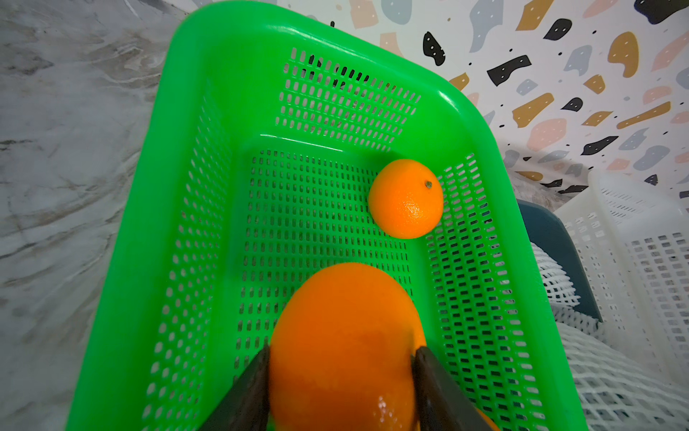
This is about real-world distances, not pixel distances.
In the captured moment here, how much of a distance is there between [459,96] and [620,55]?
8.63 inches

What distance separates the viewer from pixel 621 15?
0.798ft

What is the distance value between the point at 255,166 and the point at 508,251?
226 mm

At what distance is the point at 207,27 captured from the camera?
14.6 centimetres

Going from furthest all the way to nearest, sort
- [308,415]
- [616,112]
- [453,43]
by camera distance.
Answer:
[616,112], [453,43], [308,415]

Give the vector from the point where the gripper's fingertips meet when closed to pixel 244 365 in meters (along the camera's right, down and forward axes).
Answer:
(-0.070, 0.045, 0.080)

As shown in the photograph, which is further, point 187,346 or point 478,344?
point 478,344

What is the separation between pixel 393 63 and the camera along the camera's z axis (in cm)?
20.5

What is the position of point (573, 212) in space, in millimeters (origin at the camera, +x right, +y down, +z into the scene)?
(280, -13, 289)

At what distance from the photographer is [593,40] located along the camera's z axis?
263mm

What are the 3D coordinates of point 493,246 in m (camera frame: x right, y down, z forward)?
(0.129, 0.018, 0.204)

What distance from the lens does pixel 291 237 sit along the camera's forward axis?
0.217 meters

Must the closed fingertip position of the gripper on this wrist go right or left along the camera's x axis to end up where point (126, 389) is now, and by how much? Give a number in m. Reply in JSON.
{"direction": "left", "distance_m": 0.078}

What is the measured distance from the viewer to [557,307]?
0.255m

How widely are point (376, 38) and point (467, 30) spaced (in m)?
0.099

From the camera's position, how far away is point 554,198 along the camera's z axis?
0.433 metres

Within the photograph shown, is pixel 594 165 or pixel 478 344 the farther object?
pixel 594 165

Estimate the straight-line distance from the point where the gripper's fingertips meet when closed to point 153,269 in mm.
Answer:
85

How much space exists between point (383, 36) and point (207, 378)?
34.4cm

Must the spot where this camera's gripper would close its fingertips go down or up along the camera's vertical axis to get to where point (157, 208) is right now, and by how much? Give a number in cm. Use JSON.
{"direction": "up", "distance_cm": 5.7}

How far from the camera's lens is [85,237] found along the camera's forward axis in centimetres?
16.8

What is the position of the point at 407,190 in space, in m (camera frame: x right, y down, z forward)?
(0.060, -0.028, 0.218)

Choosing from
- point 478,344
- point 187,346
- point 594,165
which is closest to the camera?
point 187,346

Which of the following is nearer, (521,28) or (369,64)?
(369,64)

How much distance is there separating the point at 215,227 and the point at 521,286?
22.9cm

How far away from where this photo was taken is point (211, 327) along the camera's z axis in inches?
6.56

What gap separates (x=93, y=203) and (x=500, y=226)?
31.2cm
